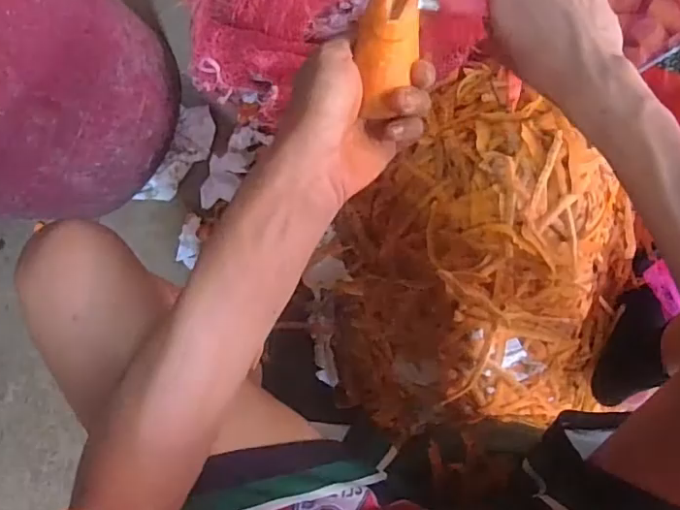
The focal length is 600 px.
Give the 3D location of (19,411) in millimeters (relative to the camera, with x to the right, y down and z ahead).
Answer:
(-599, 296, 984)

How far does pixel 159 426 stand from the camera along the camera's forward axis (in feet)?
1.072

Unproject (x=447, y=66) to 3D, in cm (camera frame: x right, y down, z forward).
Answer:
(13.2, -23.0, 70.2)

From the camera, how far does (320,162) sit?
34.2 centimetres

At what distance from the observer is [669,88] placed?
0.610m

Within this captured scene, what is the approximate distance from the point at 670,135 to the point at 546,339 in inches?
15.08

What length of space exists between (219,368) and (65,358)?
12.0 cm

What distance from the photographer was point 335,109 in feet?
1.115

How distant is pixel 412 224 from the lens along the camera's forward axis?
0.655 m

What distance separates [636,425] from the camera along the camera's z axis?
43.6cm

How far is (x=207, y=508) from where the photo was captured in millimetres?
398

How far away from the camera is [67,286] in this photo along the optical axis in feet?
1.216

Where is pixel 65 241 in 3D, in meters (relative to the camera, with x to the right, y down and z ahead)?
(-0.188, -0.009, 0.381)

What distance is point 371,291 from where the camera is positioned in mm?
722
